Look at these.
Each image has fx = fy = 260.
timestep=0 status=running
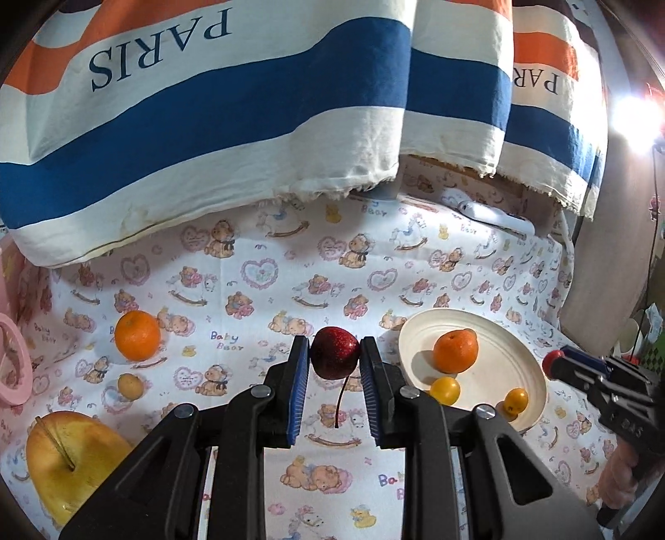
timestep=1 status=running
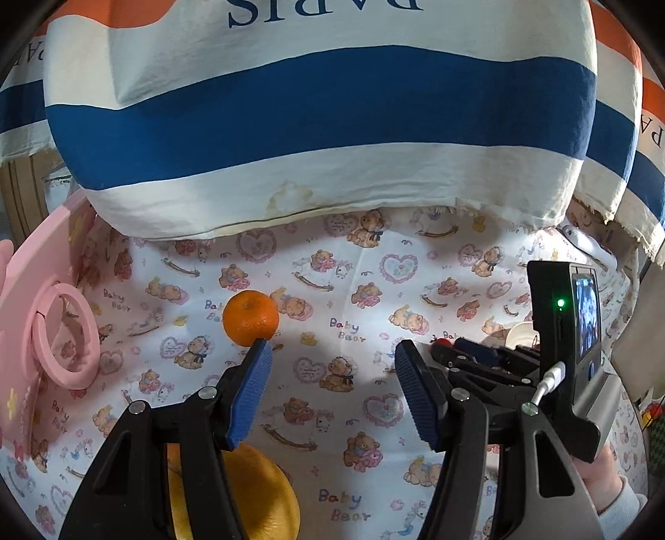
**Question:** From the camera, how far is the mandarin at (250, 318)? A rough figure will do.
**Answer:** ~20 cm

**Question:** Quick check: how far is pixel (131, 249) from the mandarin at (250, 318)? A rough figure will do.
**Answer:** ~15 cm

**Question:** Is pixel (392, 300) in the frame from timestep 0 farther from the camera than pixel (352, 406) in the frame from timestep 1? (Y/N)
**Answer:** Y

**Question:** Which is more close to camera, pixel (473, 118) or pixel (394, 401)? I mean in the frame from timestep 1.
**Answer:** pixel (473, 118)

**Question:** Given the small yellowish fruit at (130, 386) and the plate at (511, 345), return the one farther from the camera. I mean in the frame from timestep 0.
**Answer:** the plate

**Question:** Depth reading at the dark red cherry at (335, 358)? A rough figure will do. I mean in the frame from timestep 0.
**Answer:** ~11 cm

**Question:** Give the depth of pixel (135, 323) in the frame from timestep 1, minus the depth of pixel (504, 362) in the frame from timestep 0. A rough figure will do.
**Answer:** -4 cm

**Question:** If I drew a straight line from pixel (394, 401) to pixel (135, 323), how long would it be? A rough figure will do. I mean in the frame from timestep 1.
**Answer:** ~27 cm

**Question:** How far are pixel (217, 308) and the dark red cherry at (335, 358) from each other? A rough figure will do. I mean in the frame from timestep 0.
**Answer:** ~18 cm

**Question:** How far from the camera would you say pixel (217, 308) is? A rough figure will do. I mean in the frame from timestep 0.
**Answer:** ~25 cm

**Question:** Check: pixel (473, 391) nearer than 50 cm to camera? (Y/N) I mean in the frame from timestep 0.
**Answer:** Y

